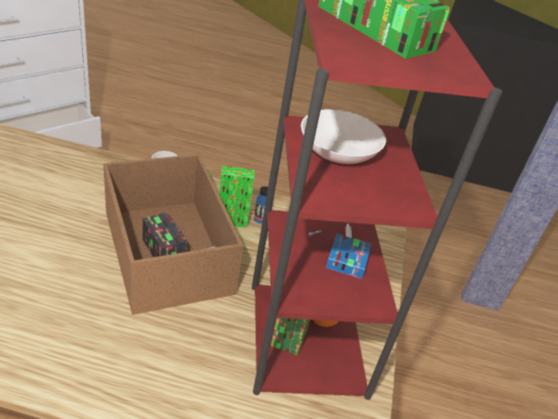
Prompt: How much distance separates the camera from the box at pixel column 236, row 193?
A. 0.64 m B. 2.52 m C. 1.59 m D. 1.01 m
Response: C

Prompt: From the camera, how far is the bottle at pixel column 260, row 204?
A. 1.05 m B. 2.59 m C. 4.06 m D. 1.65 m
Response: D

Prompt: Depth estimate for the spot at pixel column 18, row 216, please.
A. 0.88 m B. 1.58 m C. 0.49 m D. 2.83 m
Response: B

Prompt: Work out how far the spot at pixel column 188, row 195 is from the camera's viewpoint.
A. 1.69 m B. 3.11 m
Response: A

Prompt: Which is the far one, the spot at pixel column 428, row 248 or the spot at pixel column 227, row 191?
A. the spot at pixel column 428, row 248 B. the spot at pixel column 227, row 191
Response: B

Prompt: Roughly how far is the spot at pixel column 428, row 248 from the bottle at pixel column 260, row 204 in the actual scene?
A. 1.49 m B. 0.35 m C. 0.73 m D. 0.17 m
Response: C

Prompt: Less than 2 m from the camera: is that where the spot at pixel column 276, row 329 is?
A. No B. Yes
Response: B

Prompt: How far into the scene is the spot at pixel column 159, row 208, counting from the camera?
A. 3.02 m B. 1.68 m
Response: B

